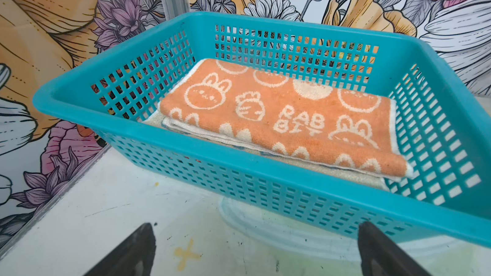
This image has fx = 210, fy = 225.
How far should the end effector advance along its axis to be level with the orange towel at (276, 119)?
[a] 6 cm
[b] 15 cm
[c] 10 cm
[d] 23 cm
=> [b]
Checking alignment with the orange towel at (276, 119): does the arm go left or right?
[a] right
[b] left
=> [a]
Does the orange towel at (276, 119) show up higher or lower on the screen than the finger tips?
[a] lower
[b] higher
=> [b]
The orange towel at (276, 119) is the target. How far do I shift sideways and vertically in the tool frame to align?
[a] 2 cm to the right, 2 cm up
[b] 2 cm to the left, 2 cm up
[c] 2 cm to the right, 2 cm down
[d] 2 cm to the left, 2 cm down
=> [c]
